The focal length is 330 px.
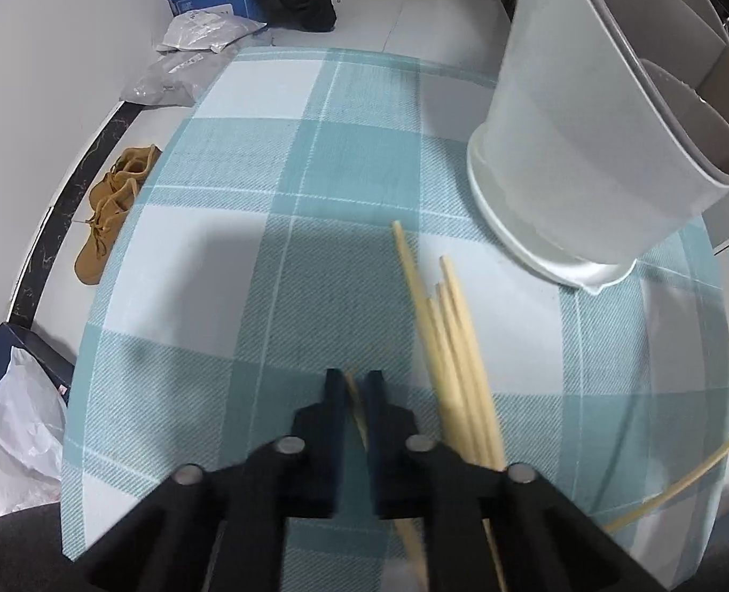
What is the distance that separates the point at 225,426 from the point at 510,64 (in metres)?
0.184

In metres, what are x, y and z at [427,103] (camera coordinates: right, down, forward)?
(0.042, -0.126, 0.187)

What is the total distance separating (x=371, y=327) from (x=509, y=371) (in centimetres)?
6.3

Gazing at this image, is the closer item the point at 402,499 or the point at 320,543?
the point at 402,499

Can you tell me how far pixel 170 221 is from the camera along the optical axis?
0.145 m

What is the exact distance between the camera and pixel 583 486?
11.2 centimetres

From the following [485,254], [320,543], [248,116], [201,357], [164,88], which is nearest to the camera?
[320,543]

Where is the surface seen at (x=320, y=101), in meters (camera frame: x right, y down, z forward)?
(-0.027, -0.123, 0.181)

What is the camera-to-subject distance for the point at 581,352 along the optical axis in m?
0.135

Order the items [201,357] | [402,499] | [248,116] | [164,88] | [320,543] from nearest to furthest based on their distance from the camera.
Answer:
[402,499] < [320,543] < [201,357] < [248,116] < [164,88]

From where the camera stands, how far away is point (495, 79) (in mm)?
208

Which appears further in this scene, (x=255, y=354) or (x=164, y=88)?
(x=164, y=88)

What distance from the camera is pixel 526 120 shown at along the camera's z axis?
9.6cm

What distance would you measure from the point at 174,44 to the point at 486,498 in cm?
120.7

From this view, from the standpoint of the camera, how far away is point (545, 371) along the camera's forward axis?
131mm

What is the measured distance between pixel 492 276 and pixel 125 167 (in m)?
0.775

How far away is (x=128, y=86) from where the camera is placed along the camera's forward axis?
65.0cm

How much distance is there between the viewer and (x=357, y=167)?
0.163 meters

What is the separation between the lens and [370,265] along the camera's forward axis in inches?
5.67

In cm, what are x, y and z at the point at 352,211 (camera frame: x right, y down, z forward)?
(-0.6, -4.0, 15.3)

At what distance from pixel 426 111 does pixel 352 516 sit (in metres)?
0.221

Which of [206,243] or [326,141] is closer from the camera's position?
[206,243]

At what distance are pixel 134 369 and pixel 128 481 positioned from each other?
5.3cm
